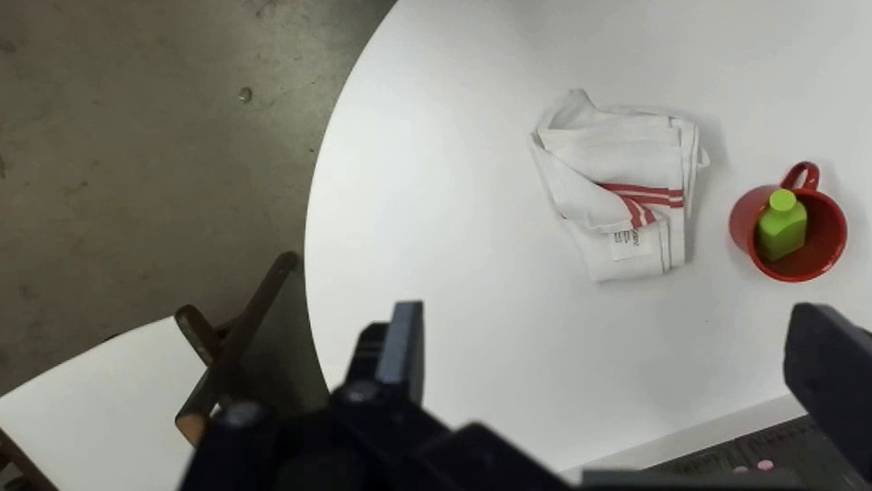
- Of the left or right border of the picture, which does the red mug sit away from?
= left
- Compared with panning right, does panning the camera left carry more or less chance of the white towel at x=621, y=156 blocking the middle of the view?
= less
